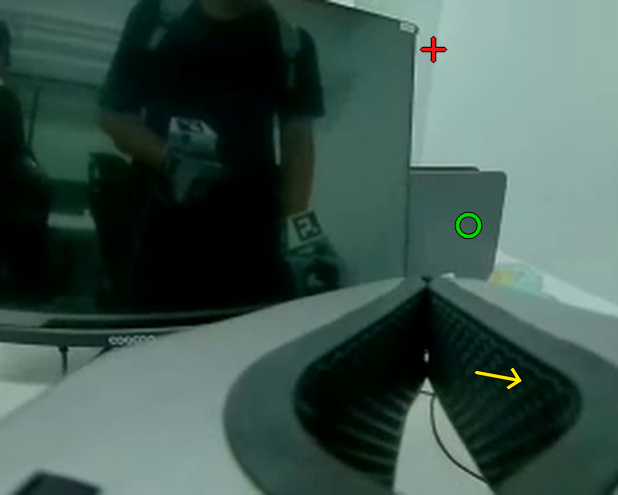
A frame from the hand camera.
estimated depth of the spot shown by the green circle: 0.618 m
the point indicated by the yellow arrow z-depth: 0.072 m
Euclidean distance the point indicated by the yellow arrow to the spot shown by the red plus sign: 2.282 m
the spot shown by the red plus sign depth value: 1.845 m
